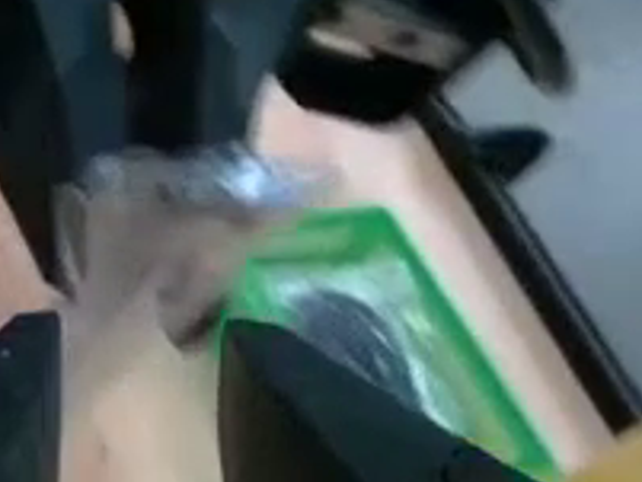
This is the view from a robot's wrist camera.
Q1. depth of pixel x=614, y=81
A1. approximately 3.317 m

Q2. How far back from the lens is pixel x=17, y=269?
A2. approximately 0.468 m

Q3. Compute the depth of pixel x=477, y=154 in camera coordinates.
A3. approximately 0.719 m

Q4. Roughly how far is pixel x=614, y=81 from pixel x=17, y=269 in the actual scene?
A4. approximately 3.046 m

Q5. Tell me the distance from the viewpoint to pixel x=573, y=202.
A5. approximately 2.751 m

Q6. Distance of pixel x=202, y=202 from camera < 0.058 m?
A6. no

